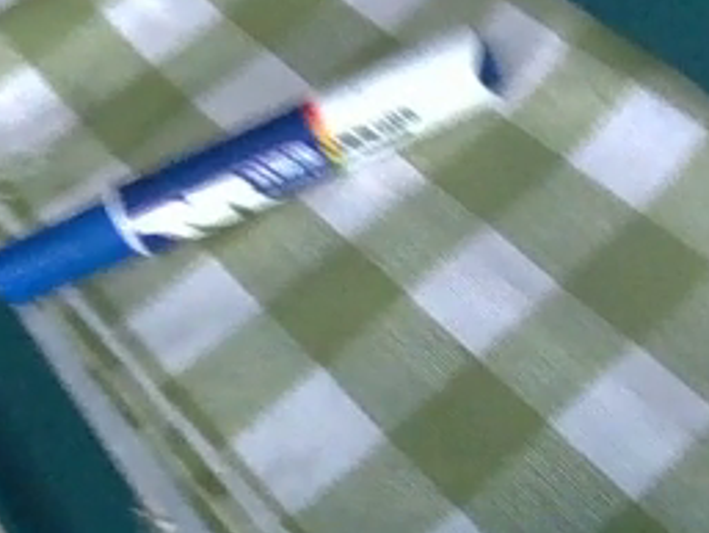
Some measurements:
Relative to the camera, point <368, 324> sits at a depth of 24.1 centimetres.
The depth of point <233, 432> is 23.4 centimetres.
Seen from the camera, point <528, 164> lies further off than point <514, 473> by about 4.6 centimetres.
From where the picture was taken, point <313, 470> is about 22.2 centimetres away.
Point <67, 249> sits 26.7 centimetres from the camera.
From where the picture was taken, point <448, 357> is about 22.9 centimetres away.
